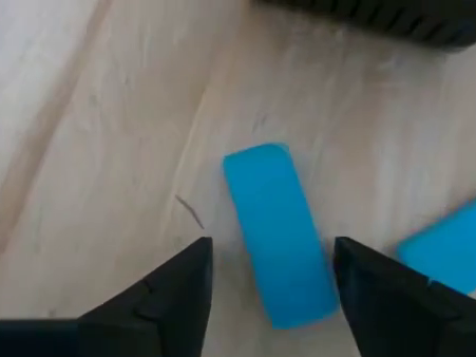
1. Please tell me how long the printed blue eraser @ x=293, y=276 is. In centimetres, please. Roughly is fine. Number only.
5
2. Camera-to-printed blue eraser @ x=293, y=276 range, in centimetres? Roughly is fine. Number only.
10
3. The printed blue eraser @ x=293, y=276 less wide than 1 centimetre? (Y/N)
N
